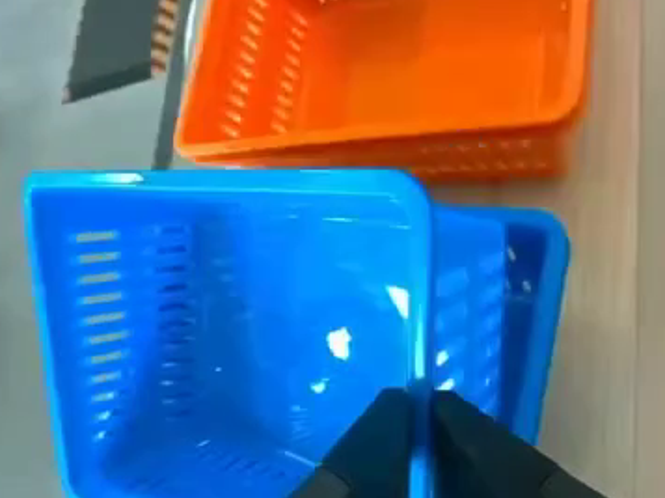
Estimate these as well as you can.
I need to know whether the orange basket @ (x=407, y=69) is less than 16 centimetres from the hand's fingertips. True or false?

False

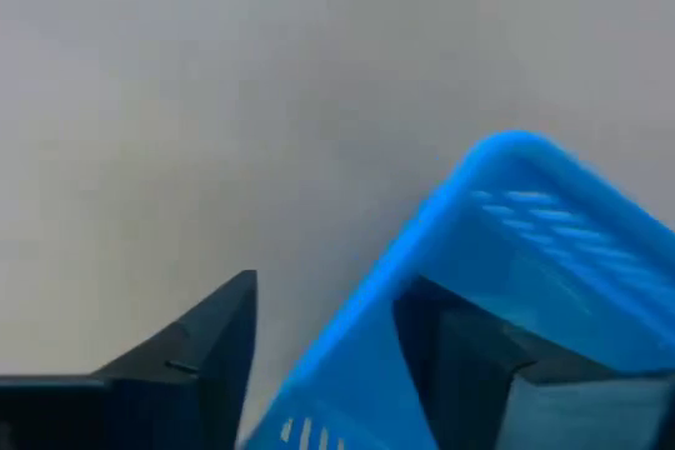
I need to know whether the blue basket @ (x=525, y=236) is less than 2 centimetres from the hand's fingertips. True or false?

False

